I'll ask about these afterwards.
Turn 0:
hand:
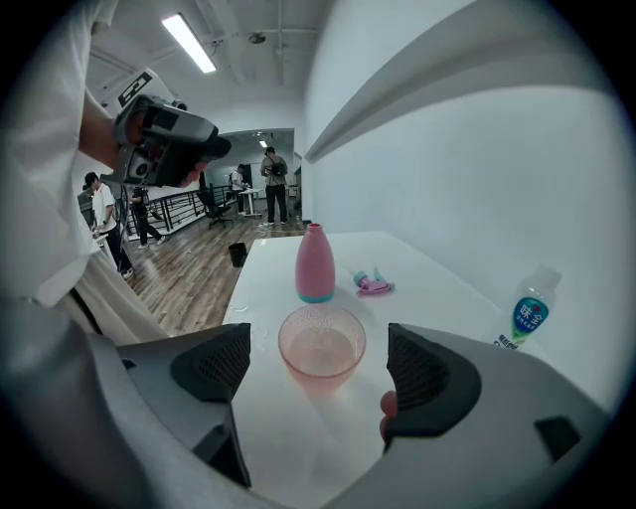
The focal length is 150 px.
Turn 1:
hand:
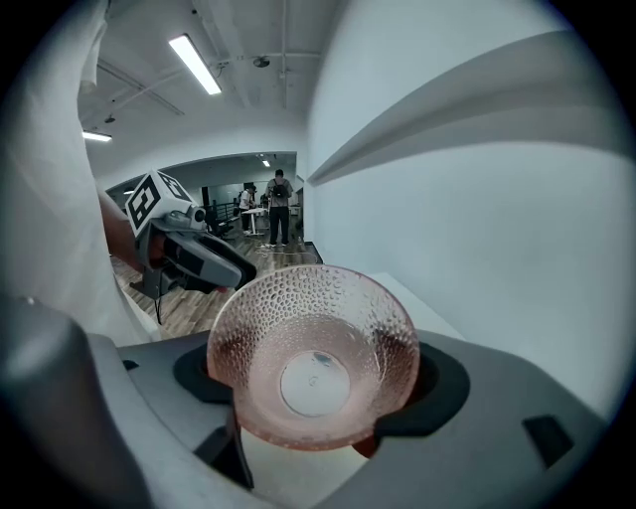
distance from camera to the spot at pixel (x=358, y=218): 115.8 centimeters
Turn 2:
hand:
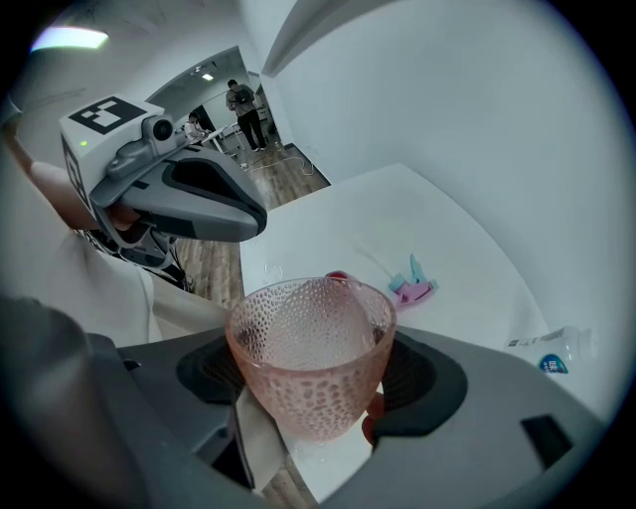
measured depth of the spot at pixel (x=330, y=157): 126.3 centimeters
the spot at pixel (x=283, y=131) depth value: 240.2 centimeters
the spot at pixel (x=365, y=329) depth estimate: 8.1 centimeters
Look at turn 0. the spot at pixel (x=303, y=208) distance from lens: 346.0 centimeters
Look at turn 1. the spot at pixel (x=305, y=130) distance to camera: 271.2 centimeters
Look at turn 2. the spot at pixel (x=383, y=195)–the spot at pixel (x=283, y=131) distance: 305.9 centimeters
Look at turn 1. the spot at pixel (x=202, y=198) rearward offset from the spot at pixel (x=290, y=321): 393.2 centimeters
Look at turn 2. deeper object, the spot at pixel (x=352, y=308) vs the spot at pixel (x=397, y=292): the spot at pixel (x=397, y=292)
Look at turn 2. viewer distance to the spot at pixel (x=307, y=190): 175.7 centimeters
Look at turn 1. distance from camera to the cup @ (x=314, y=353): 10.0 centimeters
